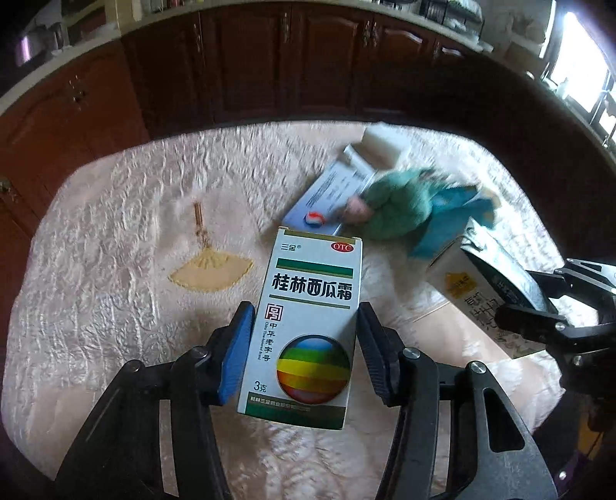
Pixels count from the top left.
Give me the depth of the surface at [383, 305].
[a] 4.4cm
[b] 36.1cm
[c] 8.8cm
[d] 17.8cm
-> [d]
Give me the depth of the surface at [300, 224].
[a] 28.5cm
[b] 19.6cm
-> [b]
Give me the depth of the surface at [323, 292].
[a] 11.1cm
[b] 7.5cm
-> [a]
Give me the depth of the surface at [219, 314].
[a] 16.7cm
[b] 9.5cm
-> [a]
